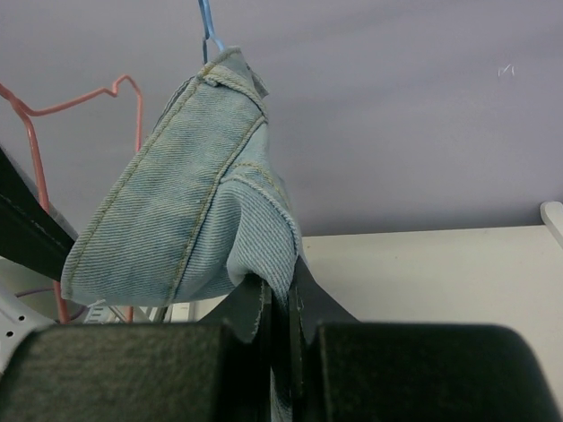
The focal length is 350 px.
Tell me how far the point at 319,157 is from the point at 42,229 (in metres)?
0.466

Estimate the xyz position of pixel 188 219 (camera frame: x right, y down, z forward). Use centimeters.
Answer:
(-3.5, 0.3, 13.3)

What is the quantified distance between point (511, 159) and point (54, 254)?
60.5cm

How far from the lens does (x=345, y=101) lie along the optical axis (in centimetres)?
49.0

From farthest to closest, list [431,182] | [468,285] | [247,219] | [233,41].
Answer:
[431,182] → [468,285] → [233,41] → [247,219]

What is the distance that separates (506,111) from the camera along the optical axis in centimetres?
47.6

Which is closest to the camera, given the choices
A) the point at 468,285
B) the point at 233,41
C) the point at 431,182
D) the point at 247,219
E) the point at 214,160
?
the point at 247,219

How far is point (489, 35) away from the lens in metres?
0.410

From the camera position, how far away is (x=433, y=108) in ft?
1.589

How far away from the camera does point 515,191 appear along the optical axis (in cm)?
58.0

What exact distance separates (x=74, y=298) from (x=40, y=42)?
0.478 metres

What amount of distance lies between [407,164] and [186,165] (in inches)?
19.05

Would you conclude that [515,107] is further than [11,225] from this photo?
Yes

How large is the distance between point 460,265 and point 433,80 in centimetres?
29.7

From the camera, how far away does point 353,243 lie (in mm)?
630

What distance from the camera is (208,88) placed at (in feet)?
0.488

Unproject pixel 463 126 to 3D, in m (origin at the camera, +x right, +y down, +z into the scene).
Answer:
(0.262, -0.121, 0.500)

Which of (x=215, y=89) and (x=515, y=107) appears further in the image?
(x=515, y=107)

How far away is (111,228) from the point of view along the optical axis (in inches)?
5.28

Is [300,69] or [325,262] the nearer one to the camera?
[300,69]

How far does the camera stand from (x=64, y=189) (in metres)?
0.665

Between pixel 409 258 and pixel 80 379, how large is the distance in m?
0.610

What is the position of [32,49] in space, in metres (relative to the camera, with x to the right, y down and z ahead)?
(-0.335, -0.217, 0.474)
